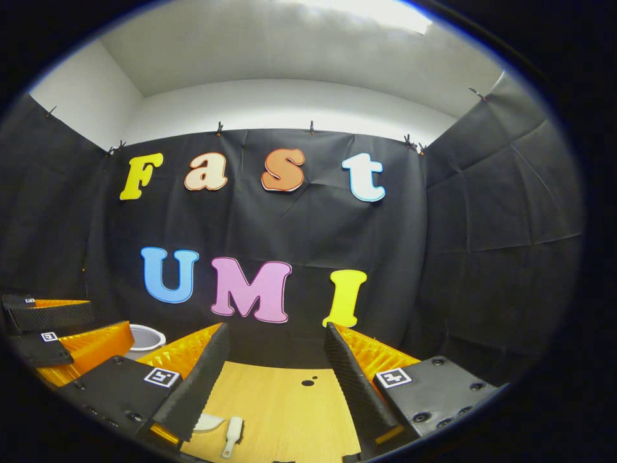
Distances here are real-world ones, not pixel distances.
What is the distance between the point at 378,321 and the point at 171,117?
1994 millimetres

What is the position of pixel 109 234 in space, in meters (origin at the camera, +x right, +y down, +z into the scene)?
(-1.202, 0.010, 0.817)

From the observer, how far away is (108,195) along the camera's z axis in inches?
33.63

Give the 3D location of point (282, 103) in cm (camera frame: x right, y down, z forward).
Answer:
(-13.6, -100.0, 115.2)

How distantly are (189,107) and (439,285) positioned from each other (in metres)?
2.006

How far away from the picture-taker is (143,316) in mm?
757

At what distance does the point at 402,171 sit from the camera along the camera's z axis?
3.284ft

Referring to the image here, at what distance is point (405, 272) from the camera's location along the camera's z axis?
88.5 cm

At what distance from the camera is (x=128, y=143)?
39.57 inches

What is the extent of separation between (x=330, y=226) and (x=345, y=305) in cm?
41.0

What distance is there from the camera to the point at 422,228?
920 mm

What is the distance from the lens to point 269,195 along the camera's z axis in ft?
3.011

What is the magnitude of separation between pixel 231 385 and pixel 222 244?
2.421ft

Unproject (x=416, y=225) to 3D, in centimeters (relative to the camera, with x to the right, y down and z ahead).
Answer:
(53.5, -3.6, 91.9)

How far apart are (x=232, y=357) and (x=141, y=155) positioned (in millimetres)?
1488

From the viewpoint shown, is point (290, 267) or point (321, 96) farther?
point (321, 96)

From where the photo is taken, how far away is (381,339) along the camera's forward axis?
832mm

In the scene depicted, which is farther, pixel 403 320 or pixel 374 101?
pixel 374 101

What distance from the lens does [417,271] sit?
2.916 feet

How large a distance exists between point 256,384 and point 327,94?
202.1 cm
